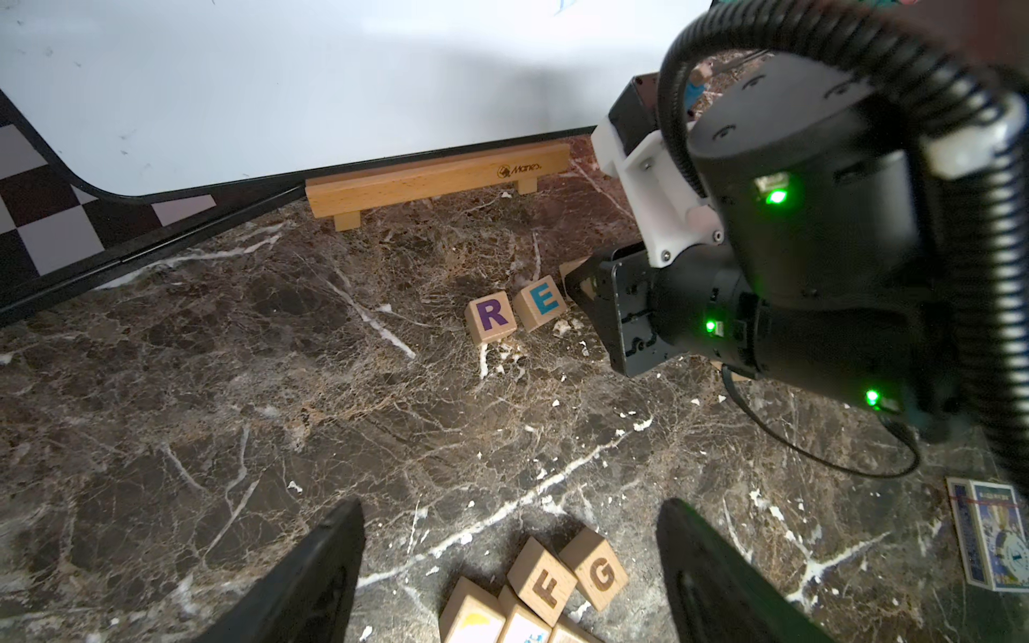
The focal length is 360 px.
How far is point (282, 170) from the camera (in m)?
0.23
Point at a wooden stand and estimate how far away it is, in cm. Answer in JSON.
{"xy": [341, 195], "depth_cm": 23.1}
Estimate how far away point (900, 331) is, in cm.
11.2
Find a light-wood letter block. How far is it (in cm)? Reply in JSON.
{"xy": [541, 579], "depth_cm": 23.0}
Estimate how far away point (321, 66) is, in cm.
19.8
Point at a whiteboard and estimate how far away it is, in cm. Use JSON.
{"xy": [184, 95], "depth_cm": 18.4}
